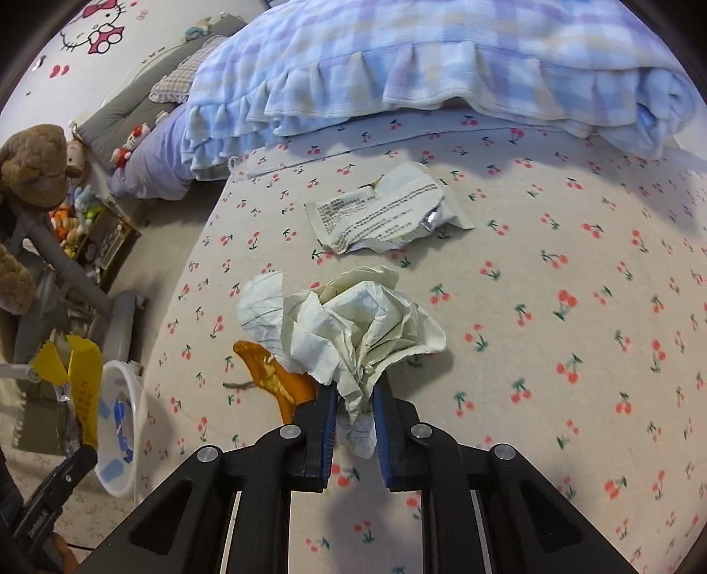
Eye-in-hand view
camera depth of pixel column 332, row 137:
23.3 cm
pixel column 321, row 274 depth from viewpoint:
17.8 cm
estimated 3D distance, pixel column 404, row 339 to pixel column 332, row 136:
22.7 cm
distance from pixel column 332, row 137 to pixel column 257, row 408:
25.0 cm
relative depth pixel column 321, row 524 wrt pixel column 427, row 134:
-8.8 cm
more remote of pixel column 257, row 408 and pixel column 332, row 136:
pixel column 332, row 136
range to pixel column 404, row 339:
11.3 cm
